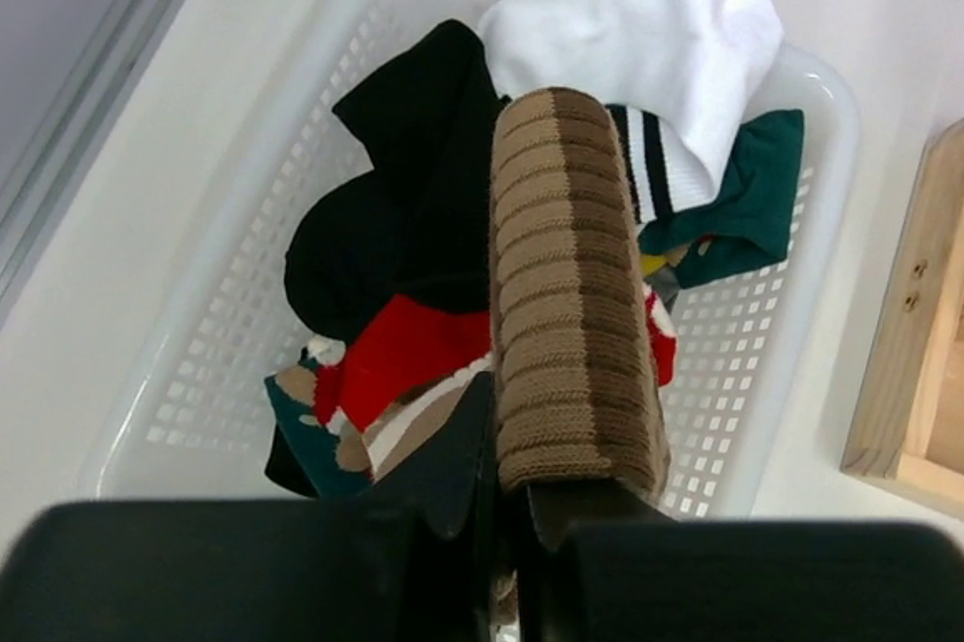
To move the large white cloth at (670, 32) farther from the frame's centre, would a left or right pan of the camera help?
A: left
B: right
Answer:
A
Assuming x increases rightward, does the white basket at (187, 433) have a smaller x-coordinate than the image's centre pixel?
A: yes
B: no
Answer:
A
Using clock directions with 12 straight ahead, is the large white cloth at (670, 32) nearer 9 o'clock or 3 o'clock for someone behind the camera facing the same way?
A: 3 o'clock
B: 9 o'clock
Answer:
A
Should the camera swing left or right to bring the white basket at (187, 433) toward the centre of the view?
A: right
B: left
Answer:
B
